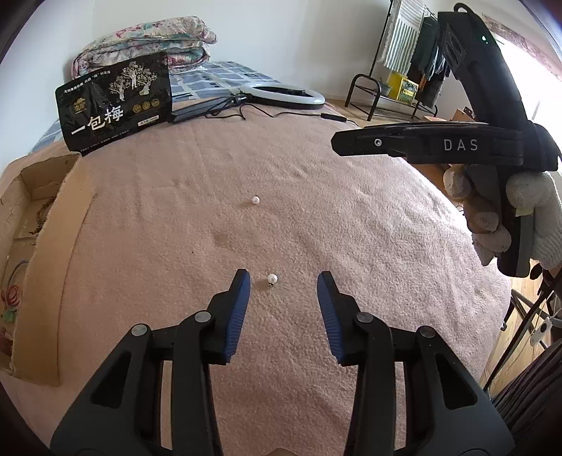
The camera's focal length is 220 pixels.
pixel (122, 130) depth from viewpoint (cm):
31
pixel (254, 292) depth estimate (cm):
18
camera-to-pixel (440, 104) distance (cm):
201
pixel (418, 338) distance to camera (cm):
6
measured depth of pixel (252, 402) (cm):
11
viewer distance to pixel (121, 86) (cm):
26
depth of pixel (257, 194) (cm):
26
